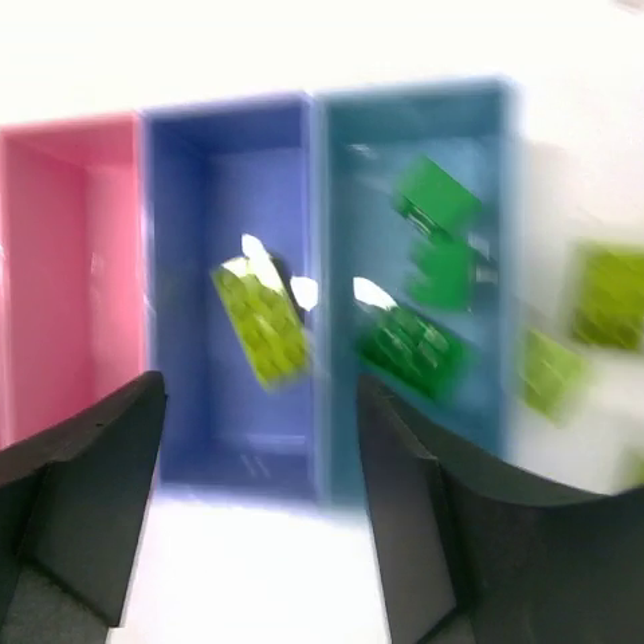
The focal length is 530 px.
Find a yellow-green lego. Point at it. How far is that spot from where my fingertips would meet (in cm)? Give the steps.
Where the fingertips would meet: at (258, 386), depth ~ 14.9 cm
Yellow-green lego: at (264, 322), depth ~ 26.5 cm
Forward = object depth - fingertip depth = 26.5 - 14.9 = 11.6 cm
Right of the fingertips ~ -0.1 cm
Down from the fingertips ~ -1.7 cm
Distance = sqrt(forward**2 + right**2 + down**2) = sqrt(11.6**2 + (-0.1)**2 + (-1.7)**2) = 11.7 cm
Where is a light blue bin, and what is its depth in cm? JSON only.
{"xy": [482, 148], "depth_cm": 24.5}
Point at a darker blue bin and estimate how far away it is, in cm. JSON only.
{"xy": [187, 201], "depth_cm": 26.6}
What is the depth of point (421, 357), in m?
0.24
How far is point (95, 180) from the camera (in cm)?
30.5
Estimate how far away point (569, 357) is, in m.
0.24
